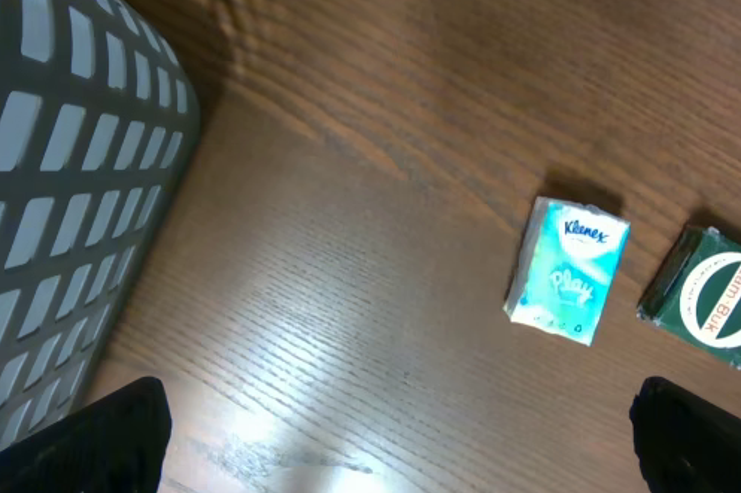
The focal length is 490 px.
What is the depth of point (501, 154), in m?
0.301
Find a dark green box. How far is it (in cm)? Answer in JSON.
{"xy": [717, 294], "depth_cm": 27.7}
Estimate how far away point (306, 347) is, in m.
0.318
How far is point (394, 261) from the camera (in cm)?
31.0
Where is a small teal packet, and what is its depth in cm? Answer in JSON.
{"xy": [576, 236], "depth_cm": 27.4}
